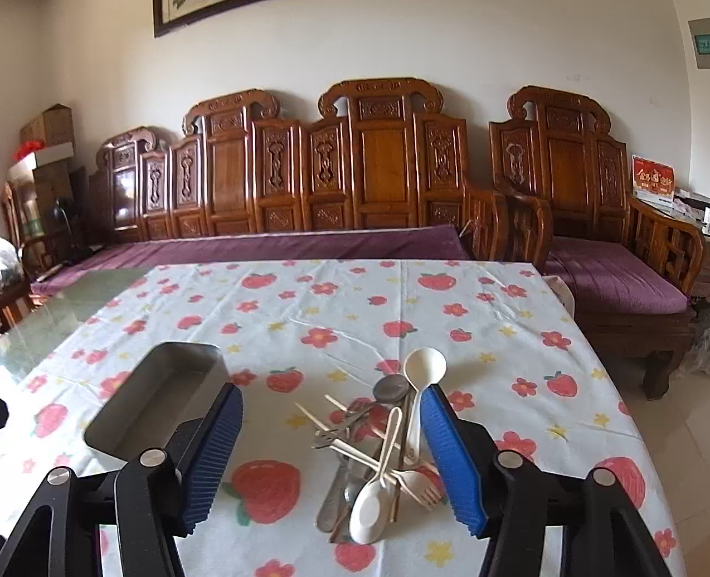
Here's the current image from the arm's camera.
From the camera, how far is the surface at (199, 321) in feet? Digits only.
=> 1.9
Please tell me the depth of the tablecloth located at (350, 314) as seen from the camera. Measure in feet. Digits only.
=> 1.9
how much deeper in the frame is the surface at (173, 123) than the surface at (434, 97)
Measure in feet. Digits only.
=> 0.7
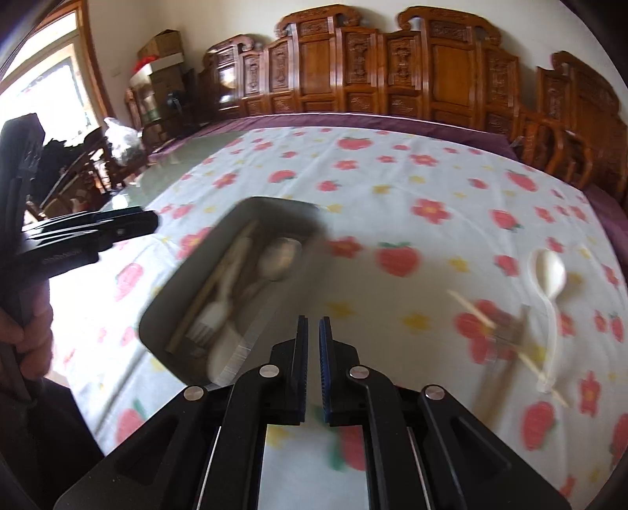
From the camera, how far is the dark metal fork located at (506, 334) in feet? Digits only.
=> 0.6
Please tell me the depth of the single chopstick located at (473, 310) as seen from the camera. Measure in feet. Digits only.
=> 0.6
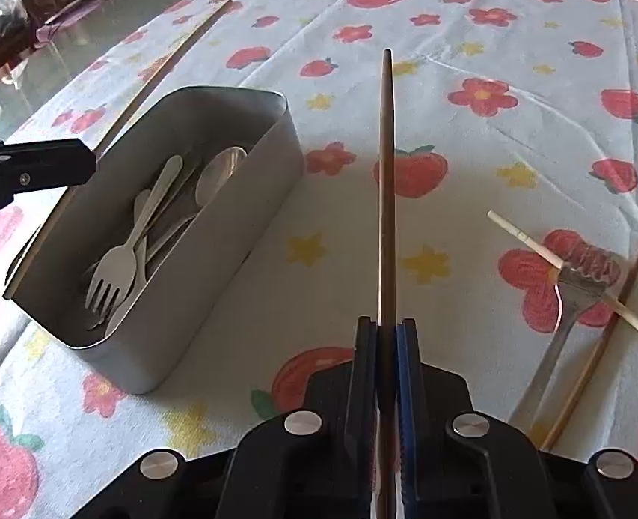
From the camera, how far is the surface at (370, 344) in feet? Digits only.
=> 0.4
Please tell me the depth of the metal fork located at (117, 273) as seen from the camera. Measure in feet. Digits only.
=> 0.9
